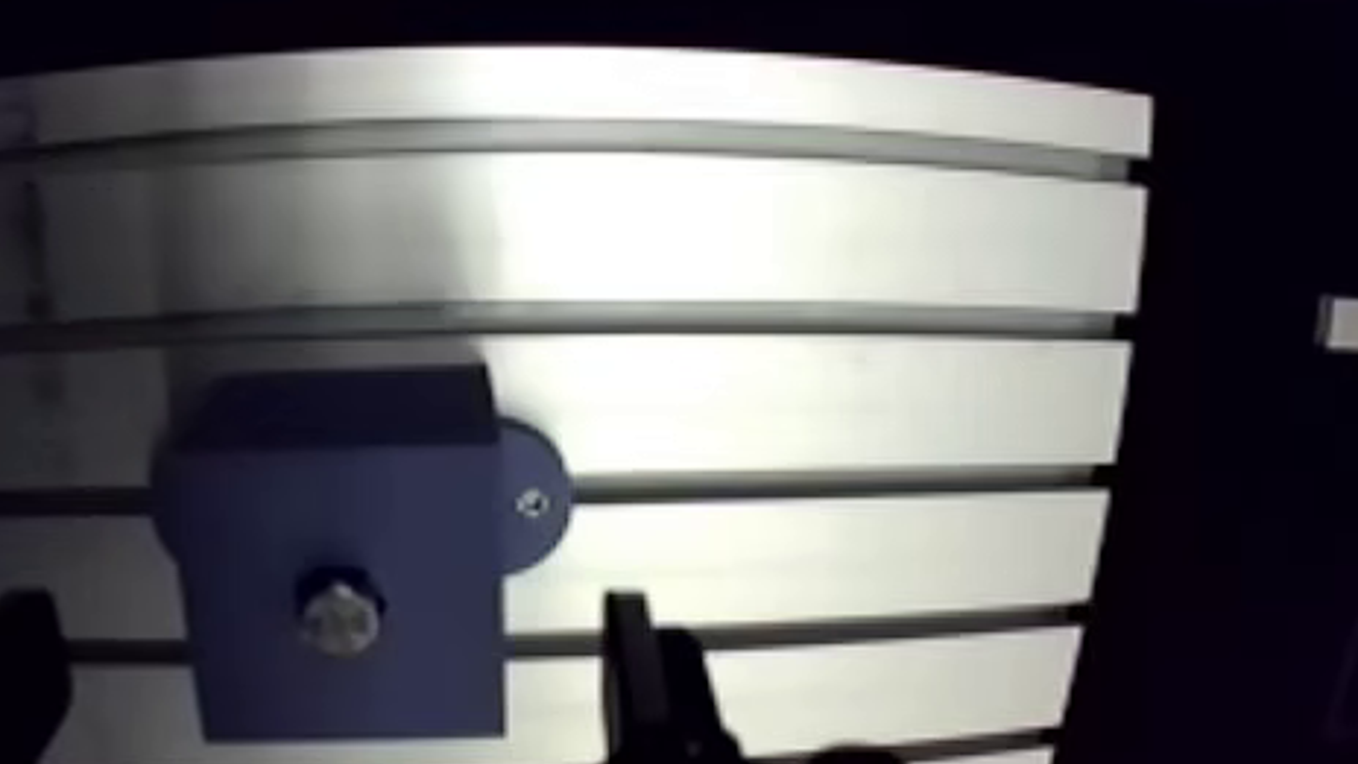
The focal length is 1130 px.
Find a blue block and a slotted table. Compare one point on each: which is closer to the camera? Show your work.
Blue block: at (405, 540), depth: about 24.7 cm
Slotted table: at (815, 235), depth: about 30.0 cm
Depths: 24.7 < 30.0
Closer to the camera: blue block
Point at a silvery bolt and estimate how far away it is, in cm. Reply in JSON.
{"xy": [338, 607], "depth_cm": 24.2}
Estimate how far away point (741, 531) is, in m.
0.330
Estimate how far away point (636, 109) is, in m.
0.285
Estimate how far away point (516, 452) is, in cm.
30.3
